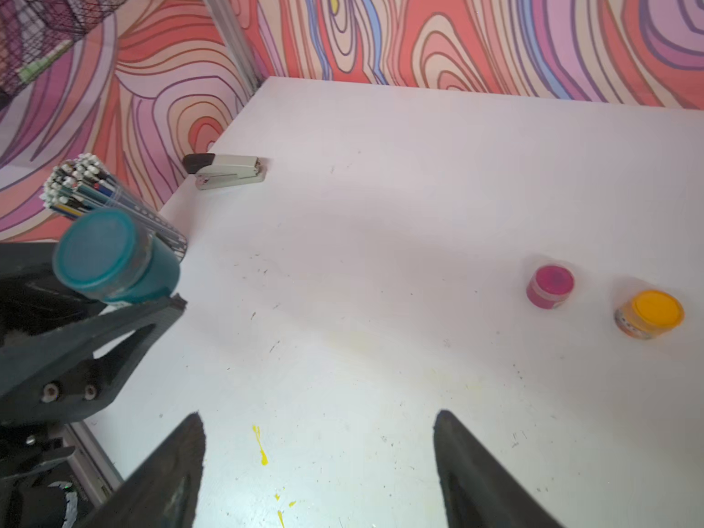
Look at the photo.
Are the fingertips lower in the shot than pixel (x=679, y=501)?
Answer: no
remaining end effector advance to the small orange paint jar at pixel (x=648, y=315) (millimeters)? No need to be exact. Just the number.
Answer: 155
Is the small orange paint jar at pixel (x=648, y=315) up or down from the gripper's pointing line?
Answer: down
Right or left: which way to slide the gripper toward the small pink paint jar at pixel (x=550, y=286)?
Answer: right
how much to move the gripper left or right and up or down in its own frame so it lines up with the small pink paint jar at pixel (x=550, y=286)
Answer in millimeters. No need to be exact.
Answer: 222 to the right / 72 down
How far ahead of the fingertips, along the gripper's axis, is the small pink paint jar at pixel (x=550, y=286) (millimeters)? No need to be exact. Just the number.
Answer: 194
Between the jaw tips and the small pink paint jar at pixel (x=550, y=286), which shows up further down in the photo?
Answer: the jaw tips
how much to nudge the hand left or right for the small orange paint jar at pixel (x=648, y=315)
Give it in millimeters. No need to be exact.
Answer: 282 to the right
